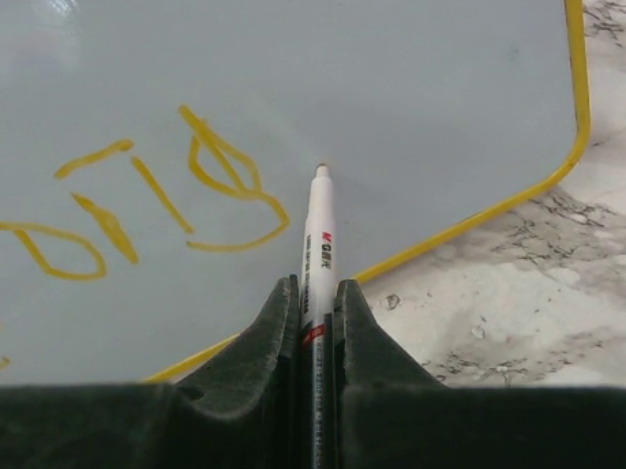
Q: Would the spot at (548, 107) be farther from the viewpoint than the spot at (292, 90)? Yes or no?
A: Yes
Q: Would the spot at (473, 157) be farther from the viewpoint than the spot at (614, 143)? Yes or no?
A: No
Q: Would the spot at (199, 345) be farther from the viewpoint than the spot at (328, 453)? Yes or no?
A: Yes
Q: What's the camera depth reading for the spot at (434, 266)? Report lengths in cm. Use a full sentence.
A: Measured from the camera, the spot at (434, 266) is 25.0 cm away.
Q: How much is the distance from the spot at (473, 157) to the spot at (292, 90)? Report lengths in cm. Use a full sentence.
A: distance from the spot at (473, 157) to the spot at (292, 90) is roughly 7.9 cm
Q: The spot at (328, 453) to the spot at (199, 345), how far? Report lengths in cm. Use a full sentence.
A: The direct distance between the spot at (328, 453) and the spot at (199, 345) works out to 15.2 cm.
